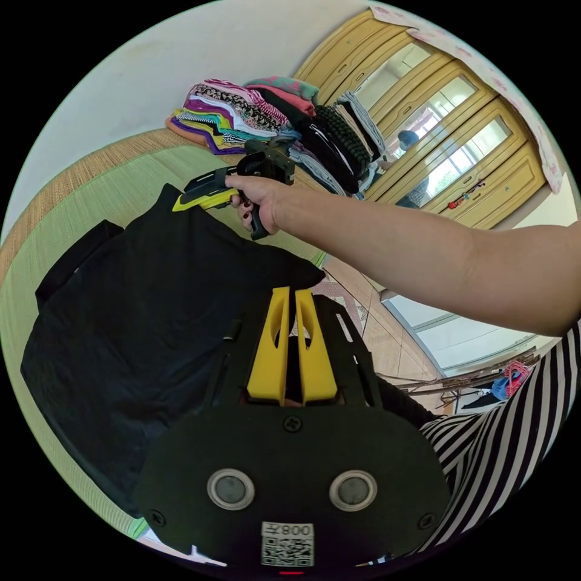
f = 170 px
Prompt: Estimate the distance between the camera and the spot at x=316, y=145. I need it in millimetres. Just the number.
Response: 653

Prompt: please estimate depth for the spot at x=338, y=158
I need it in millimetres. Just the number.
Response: 658

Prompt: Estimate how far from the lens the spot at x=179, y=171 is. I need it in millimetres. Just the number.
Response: 344

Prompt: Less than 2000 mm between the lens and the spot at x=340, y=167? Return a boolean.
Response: True

